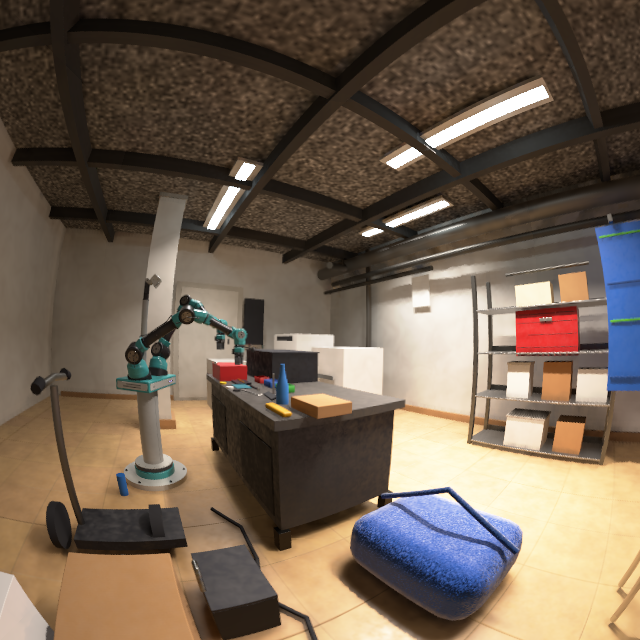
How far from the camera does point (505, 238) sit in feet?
9.035

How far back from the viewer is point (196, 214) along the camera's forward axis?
3754mm

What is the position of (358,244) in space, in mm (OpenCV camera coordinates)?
(740, -1451, 5187)

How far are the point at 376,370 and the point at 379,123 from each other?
3.190 m

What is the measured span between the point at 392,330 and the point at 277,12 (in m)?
4.630

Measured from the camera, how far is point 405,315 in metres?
4.551

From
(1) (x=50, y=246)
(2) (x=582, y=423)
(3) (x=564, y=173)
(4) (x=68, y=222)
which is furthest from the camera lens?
(4) (x=68, y=222)

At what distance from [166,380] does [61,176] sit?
301.9cm

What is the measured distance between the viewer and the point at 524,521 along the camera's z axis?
3.449 ft

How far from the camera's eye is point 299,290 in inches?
236.93

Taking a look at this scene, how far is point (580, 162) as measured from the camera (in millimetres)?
1701

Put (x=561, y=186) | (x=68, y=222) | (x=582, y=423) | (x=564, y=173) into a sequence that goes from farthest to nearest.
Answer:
(x=68, y=222)
(x=561, y=186)
(x=564, y=173)
(x=582, y=423)

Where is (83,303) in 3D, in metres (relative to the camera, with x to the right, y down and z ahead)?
(-4.119, -0.287, 3.616)

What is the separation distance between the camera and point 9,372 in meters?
1.813

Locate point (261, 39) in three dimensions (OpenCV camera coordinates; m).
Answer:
(-0.375, -1.800, 1.106)

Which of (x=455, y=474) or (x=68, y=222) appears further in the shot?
(x=68, y=222)

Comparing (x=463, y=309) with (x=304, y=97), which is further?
(x=463, y=309)

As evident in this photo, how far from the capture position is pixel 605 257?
1378 mm

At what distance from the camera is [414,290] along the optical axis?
4343 mm

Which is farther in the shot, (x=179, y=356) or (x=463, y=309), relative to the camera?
(x=179, y=356)

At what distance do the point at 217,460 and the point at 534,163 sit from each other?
440.9cm

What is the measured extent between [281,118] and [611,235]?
298.3 centimetres

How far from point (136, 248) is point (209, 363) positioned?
253.6cm
